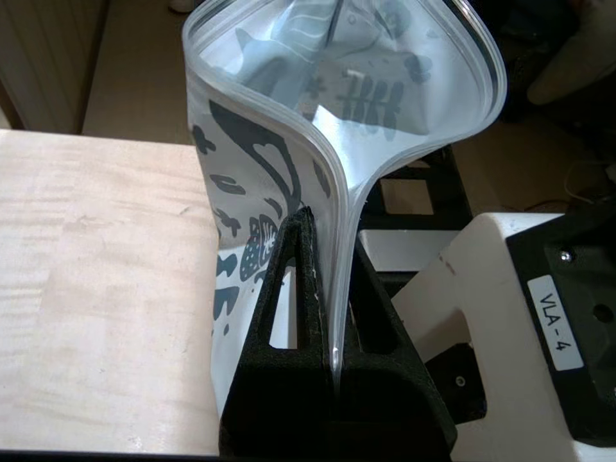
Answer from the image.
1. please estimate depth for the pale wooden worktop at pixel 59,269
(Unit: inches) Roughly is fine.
11 in
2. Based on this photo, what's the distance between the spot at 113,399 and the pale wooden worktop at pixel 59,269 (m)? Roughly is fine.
0.10 m
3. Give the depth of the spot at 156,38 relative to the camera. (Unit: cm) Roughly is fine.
151 cm
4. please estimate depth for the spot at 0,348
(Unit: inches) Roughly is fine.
10 in
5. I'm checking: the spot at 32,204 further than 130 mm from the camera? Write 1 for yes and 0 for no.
1
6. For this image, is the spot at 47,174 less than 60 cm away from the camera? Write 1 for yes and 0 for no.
1
